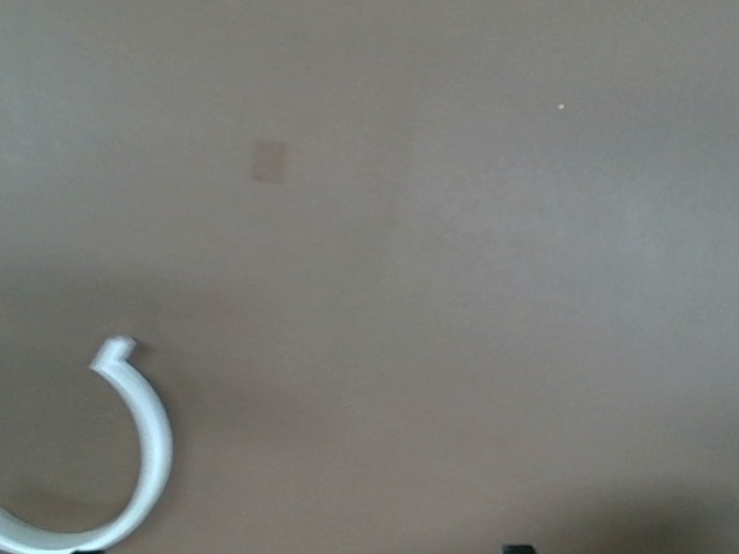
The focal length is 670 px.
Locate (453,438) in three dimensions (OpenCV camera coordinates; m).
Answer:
(0.064, 0.123, 0.501)

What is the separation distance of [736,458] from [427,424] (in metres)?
0.243

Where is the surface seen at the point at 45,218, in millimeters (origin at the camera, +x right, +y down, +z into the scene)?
(-236, -42, 477)

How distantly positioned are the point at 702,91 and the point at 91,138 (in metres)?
0.444

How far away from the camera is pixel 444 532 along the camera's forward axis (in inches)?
19.88

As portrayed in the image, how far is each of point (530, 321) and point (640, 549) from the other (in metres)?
0.203

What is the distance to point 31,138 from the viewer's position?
1.553 feet

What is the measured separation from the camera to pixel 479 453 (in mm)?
503

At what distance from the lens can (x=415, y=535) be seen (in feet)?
1.654

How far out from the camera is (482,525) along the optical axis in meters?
0.506

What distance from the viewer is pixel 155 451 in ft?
1.570

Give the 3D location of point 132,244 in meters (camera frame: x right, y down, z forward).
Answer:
(-0.173, -0.023, 0.481)

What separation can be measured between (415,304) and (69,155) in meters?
0.273

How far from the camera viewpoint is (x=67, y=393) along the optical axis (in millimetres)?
484

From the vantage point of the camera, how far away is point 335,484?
1.636ft

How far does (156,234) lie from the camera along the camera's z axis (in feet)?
1.580

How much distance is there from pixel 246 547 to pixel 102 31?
1.294ft

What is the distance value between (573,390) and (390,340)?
14.5 centimetres
